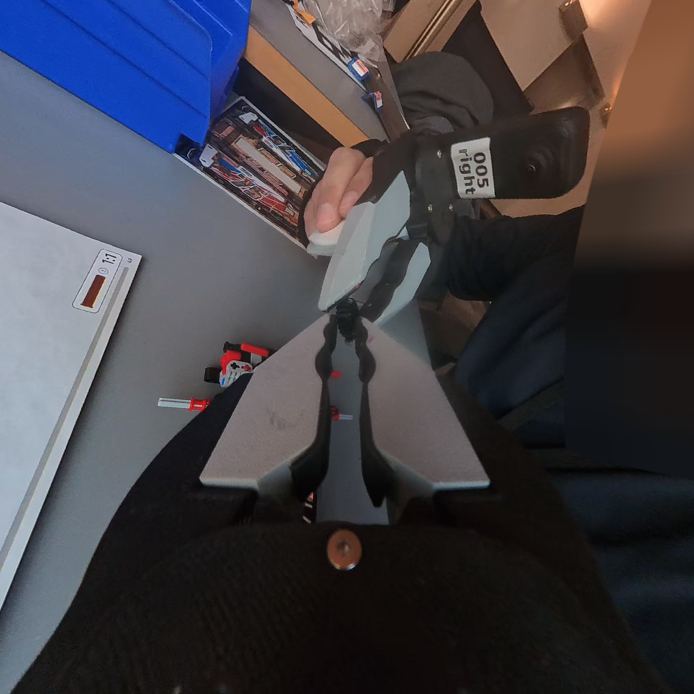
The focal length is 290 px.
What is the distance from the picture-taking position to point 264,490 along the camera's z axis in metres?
0.06

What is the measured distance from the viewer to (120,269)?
0.603ft

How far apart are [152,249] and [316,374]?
0.611 feet

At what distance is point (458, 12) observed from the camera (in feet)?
12.07

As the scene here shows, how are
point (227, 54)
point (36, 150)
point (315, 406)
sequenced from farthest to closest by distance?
point (227, 54)
point (36, 150)
point (315, 406)

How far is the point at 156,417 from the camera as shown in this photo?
0.16 m

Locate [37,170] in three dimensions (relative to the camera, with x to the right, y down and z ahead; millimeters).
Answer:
(-192, -109, 180)

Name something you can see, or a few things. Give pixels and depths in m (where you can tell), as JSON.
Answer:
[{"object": "gear", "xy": [347, 319]}, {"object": "red bush", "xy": [197, 405]}, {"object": "blue bin", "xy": [112, 67], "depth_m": 0.205}]

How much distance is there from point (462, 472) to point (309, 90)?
48.0 centimetres

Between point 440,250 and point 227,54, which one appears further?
point 227,54

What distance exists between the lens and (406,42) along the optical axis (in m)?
3.87

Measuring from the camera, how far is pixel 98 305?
0.549ft

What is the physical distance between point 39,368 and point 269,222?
224mm

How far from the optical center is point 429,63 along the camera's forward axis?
859 mm

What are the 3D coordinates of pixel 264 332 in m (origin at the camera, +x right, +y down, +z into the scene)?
(-0.067, -0.012, 0.237)

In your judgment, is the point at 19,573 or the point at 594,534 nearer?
the point at 19,573

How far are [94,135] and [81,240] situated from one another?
103mm

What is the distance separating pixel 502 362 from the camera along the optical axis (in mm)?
310
